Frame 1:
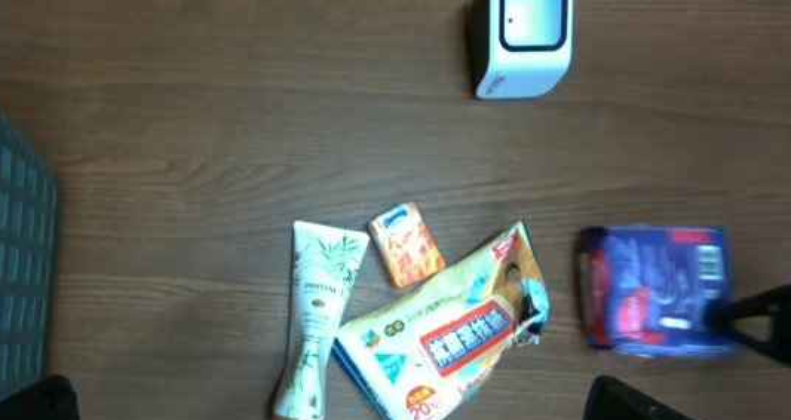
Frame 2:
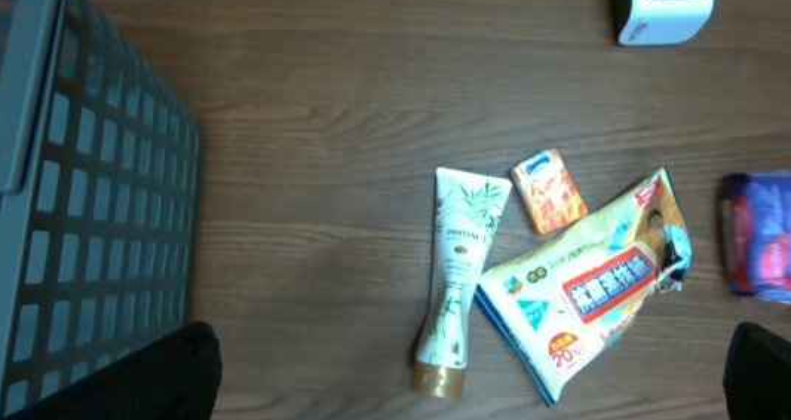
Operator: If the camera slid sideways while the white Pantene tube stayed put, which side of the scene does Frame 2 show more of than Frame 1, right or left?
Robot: left
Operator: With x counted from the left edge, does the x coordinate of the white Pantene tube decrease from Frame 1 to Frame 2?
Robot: no
